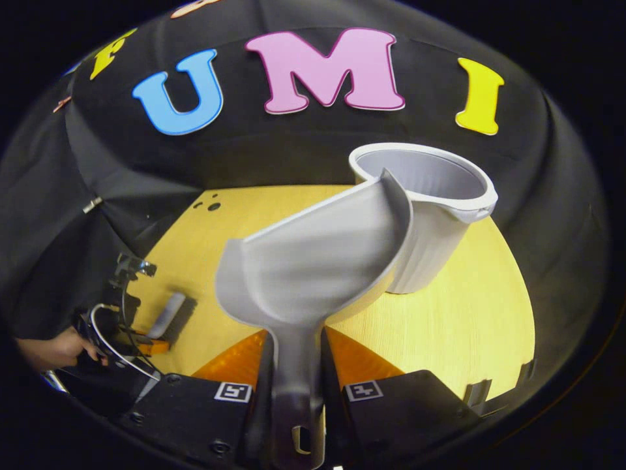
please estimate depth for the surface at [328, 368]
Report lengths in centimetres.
~8.5 centimetres.

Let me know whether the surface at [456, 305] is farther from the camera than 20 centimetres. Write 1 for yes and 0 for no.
1

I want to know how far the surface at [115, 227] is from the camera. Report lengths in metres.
~0.638 metres.

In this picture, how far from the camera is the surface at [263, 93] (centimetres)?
~37.8 centimetres.

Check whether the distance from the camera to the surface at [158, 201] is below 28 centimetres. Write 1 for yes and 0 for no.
0

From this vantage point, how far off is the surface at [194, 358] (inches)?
~13.3 inches.

